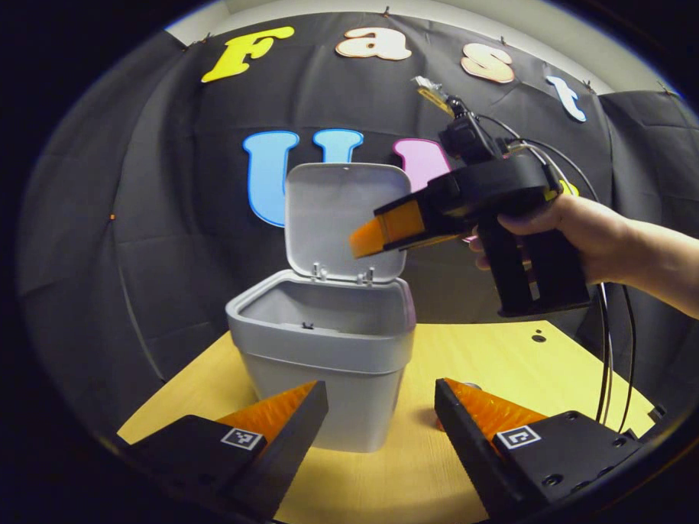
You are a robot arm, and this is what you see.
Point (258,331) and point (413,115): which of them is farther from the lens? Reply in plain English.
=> Point (413,115) sits farther back.
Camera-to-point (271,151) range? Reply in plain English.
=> It's about 22.5 inches away.
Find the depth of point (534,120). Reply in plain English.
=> 18.3 inches or so.
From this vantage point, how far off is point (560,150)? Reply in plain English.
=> Roughly 19.1 inches.
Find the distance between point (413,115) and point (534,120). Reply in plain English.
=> ~16.0 inches
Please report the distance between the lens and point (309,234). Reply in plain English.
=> 15.2 inches.
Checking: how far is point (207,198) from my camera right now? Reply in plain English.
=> I'd say 25.0 inches.
